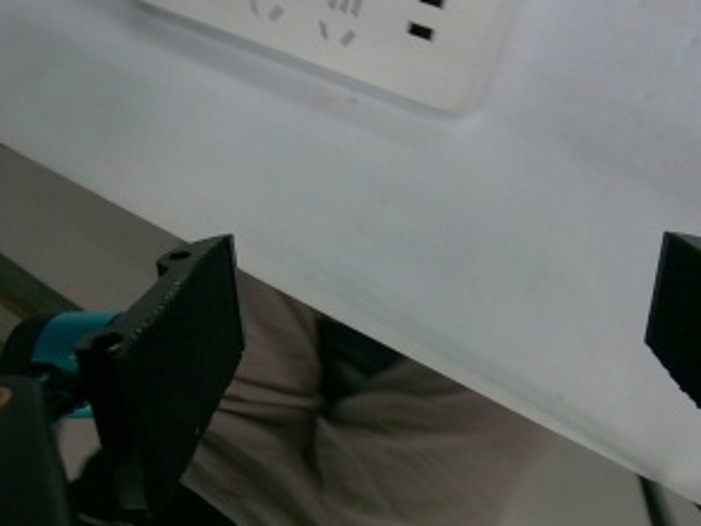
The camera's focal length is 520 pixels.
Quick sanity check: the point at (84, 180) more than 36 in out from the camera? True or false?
False.
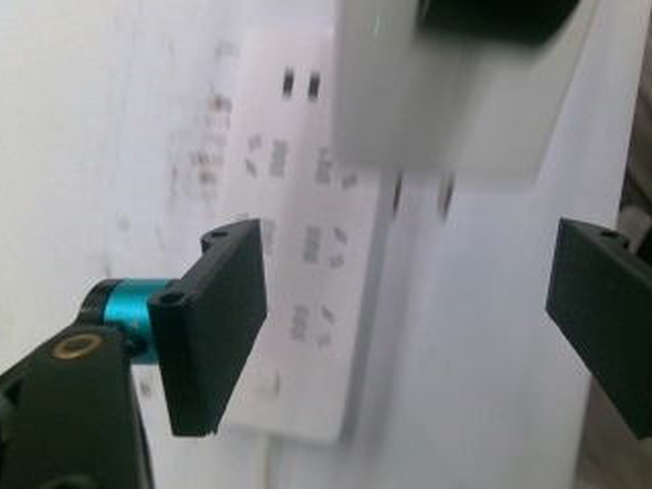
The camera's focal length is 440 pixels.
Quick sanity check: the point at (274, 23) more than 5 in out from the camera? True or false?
True.
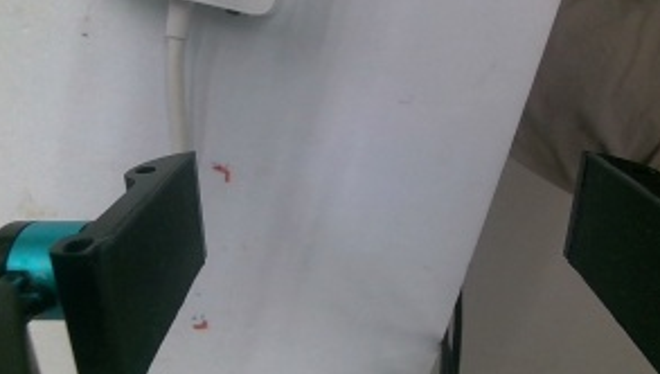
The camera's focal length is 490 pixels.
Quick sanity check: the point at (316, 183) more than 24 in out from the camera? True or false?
False.
